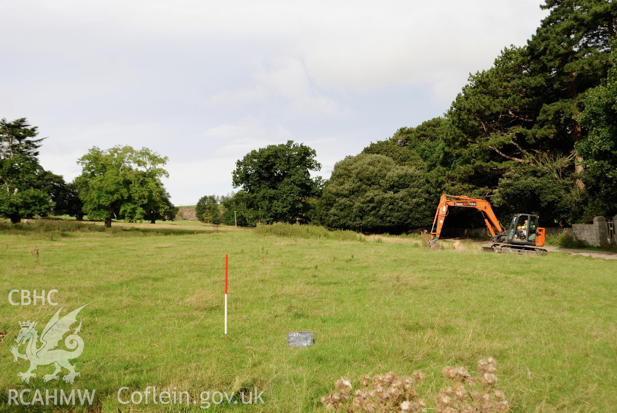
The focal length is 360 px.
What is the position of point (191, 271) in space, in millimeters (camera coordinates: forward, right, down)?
(13281, -4340, 2400)

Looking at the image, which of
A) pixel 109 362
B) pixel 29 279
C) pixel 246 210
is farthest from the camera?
pixel 246 210

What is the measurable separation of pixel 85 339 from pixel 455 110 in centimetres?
3730

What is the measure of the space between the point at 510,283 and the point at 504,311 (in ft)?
12.7

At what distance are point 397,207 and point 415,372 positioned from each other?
37.3 m

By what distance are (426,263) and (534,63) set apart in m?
24.5

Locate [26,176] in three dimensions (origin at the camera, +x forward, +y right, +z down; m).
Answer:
(34.19, -27.00, -2.86)

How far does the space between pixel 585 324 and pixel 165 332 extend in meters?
8.23

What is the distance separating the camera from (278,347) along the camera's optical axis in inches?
237

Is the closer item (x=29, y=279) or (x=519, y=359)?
(x=519, y=359)

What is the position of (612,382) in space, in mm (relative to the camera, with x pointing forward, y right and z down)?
(4801, 4089, 2365)

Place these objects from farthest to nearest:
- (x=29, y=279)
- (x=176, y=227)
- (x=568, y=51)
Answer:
(x=176, y=227) > (x=568, y=51) > (x=29, y=279)

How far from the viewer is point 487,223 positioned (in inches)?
1024

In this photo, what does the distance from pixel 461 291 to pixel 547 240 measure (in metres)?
23.5

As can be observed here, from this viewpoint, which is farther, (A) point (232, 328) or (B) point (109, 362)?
(A) point (232, 328)

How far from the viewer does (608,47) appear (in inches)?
1041

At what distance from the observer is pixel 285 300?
9.14 meters

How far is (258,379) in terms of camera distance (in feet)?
15.9

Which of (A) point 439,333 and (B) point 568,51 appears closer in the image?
(A) point 439,333

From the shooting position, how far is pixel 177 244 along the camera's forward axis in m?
23.9

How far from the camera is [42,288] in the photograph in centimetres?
952

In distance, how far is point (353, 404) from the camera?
2934 mm

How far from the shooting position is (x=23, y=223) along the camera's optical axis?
31.4m
